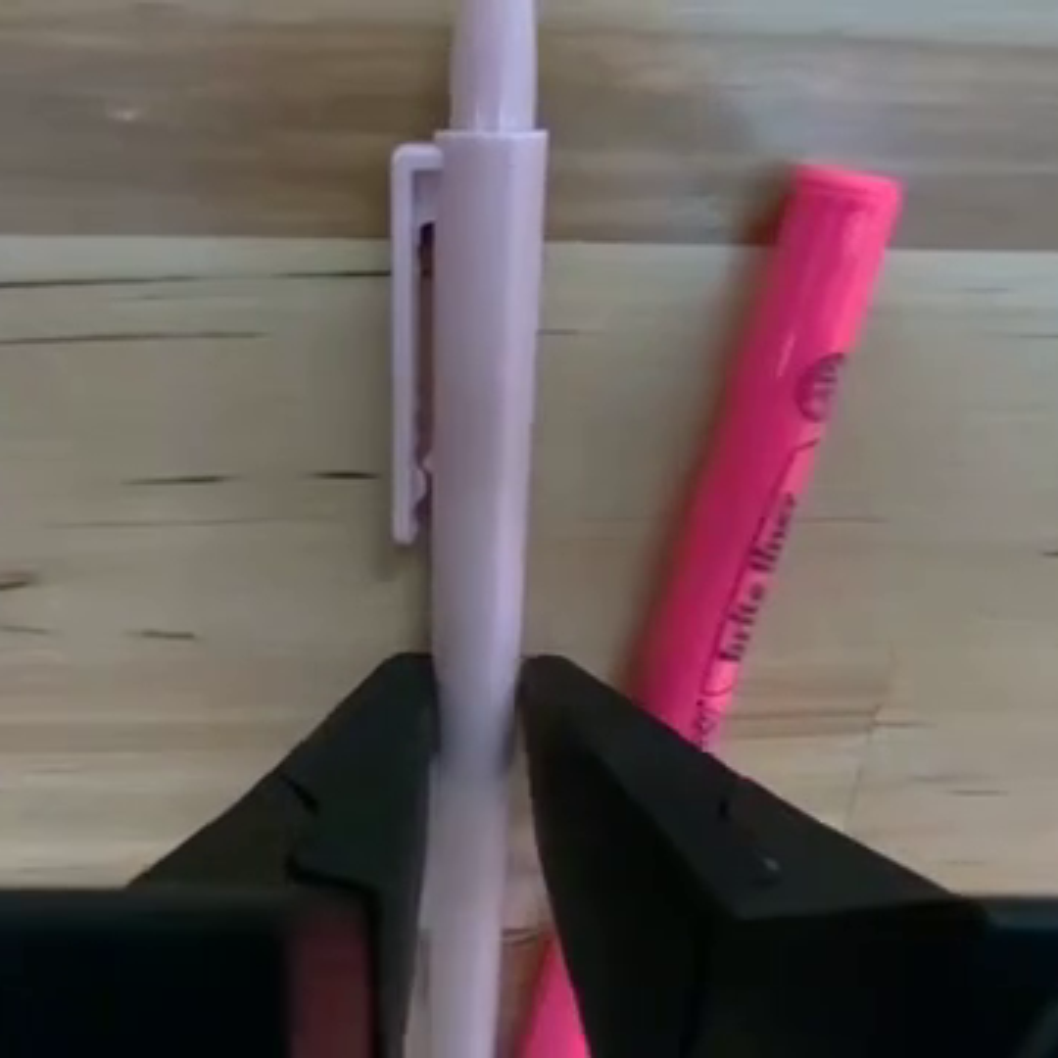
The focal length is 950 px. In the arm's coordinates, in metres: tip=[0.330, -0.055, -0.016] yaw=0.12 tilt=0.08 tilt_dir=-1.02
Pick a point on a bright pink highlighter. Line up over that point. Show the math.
Bright pink highlighter: at (750, 501)
Going straight down, the gripper lands at: (491, 702)
Error right in the image ≈ 0.025 m
Error up in the image ≈ 0.026 m
Image right, in the arm's axes = (cos(yaw), sin(yaw)) = (cos(0.12), sin(0.12)) = (0.993, 0.120)
Image up, in the arm's axes = (-sin(yaw), cos(yaw)) = (-0.120, 0.993)
Move = error right · image right + error up · image up = 0.025 · (0.993, 0.120) + 0.026 · (-0.120, 0.993) = (0.022, 0.029) m
Target = tip + move = (0.330, -0.055) + (0.022, 0.029) = (0.352, -0.026) m
Length of the move = √(0.022² + 0.029²) = 0.036 m
Lined up before moving (within 0.02 m)? 0.036 ≥ 0.02, so no
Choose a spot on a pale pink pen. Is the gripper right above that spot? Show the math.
Pale pink pen: at (486, 386)
Going straight down, the gripper lands at: (491, 702)
Error right in the image ≈ -0.002 m
Error up in the image ≈ 0.039 m
Image right, in the arm's axes = (cos(yaw), sin(yaw)) = (cos(0.12), sin(0.12)) = (0.993, 0.120)
Image up, in the arm's axes = (-sin(yaw), cos(yaw)) = (-0.120, 0.993)
Move = error right · image right + error up · image up = -0.002 · (0.993, 0.120) + 0.039 · (-0.120, 0.993) = (-0.007, 0.038) m
Target = tip + move = (0.330, -0.055) + (-0.007, 0.038) = (0.323, -0.017) m
Length of the move = √((-0.007)² + 0.038²) = 0.039 m
Lined up (within 0.02 m)? 0.039 ≥ 0.02, so no
